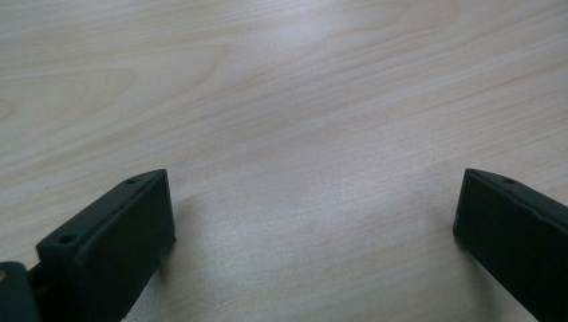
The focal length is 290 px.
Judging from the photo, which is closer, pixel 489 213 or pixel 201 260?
pixel 489 213

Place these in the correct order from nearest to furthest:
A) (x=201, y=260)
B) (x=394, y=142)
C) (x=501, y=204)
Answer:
(x=501, y=204)
(x=201, y=260)
(x=394, y=142)

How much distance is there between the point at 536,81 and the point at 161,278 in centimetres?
18.2

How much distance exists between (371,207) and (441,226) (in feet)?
0.086

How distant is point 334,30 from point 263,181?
0.088 m

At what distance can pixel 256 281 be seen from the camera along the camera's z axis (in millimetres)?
97

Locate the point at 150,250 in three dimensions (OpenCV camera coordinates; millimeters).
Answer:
(-34, 23, 74)

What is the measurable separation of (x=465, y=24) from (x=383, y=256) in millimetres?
130

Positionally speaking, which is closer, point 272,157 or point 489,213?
point 489,213

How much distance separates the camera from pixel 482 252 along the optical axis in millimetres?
72

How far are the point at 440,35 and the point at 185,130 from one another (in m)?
0.133

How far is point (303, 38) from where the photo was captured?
0.143 metres

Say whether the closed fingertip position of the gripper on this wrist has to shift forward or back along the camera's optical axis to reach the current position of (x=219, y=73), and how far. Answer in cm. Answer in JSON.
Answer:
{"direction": "forward", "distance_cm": 1.9}

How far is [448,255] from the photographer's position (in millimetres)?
102

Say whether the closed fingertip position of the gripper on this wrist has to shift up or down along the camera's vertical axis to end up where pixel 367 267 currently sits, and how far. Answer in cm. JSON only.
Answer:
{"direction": "down", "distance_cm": 2.9}

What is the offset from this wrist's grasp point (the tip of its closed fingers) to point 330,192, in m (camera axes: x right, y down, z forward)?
(0.008, 0.004, -0.003)

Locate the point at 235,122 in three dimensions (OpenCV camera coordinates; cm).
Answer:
(-2.1, -1.6, 12.2)

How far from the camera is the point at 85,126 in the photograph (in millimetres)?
120

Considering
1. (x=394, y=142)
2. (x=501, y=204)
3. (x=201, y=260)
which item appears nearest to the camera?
(x=501, y=204)

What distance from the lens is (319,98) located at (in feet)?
0.419

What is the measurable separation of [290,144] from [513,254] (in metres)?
0.078

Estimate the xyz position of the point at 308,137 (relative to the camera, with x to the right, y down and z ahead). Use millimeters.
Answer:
(10, -10, 120)

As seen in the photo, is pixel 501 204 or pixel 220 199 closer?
pixel 501 204

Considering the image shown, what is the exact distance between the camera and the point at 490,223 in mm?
69

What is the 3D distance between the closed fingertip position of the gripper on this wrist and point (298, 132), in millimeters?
21

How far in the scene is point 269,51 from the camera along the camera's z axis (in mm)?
139

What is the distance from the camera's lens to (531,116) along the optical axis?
0.410 ft
